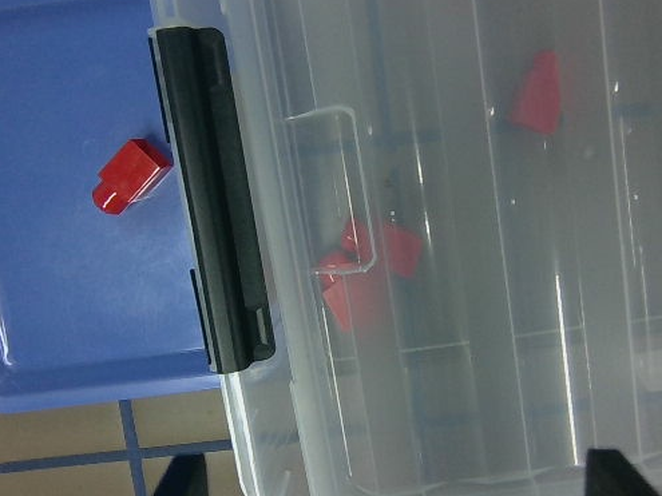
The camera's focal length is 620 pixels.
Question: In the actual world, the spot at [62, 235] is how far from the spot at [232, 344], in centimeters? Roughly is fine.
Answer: 25 cm.

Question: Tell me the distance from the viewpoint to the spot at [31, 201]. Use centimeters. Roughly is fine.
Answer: 49 cm.

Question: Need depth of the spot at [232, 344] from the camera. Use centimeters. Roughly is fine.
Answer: 31 cm.

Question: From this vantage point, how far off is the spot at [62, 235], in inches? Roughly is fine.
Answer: 20 in.

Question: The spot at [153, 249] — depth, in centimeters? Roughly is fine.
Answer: 50 cm.

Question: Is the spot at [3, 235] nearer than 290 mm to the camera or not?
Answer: No.

